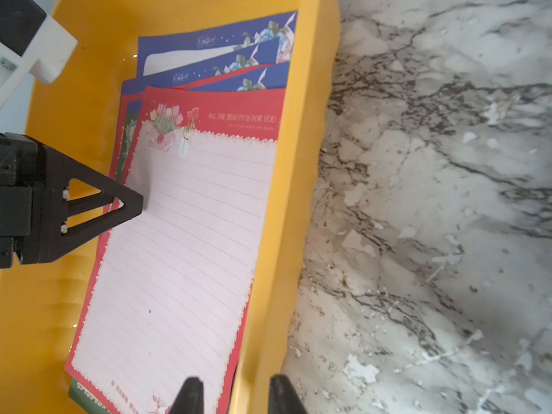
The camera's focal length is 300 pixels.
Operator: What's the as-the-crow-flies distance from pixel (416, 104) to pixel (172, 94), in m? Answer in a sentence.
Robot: The distance of pixel (416, 104) from pixel (172, 94) is about 0.167 m.
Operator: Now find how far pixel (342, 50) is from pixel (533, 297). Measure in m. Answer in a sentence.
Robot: Pixel (533, 297) and pixel (342, 50) are 0.145 m apart.
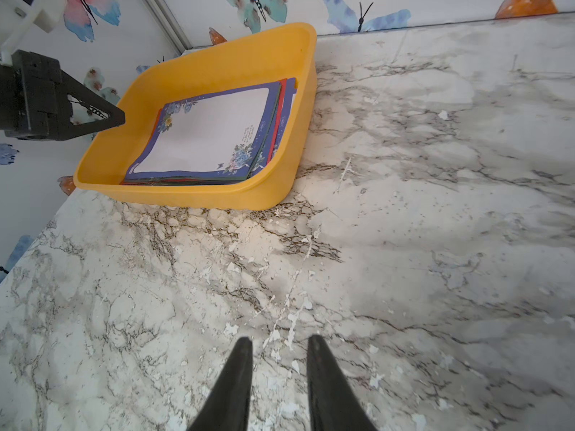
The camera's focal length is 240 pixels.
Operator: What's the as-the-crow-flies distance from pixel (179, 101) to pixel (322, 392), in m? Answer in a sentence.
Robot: The distance of pixel (179, 101) from pixel (322, 392) is about 0.500 m.
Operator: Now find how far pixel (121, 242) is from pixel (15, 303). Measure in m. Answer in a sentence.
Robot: Pixel (15, 303) and pixel (121, 242) are 0.218 m apart.
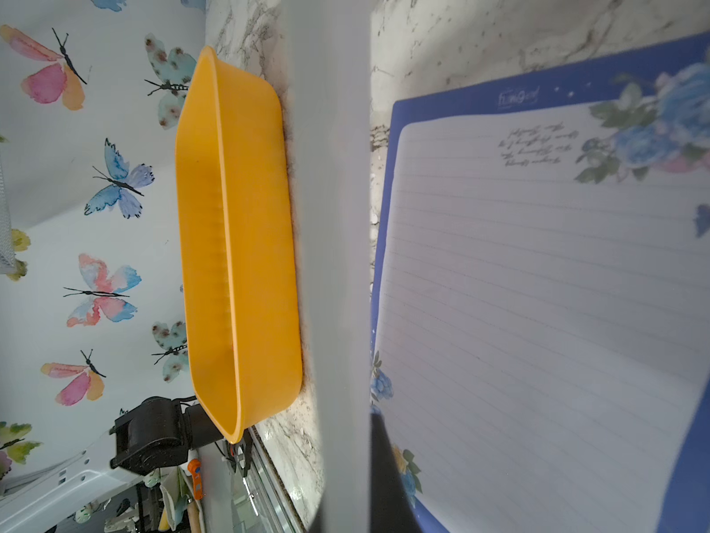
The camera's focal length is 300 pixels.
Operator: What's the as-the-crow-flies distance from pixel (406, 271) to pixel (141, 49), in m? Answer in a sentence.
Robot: The distance of pixel (406, 271) from pixel (141, 49) is about 0.683 m.
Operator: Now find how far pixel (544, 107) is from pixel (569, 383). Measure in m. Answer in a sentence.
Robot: Pixel (569, 383) and pixel (544, 107) are 0.109 m apart.
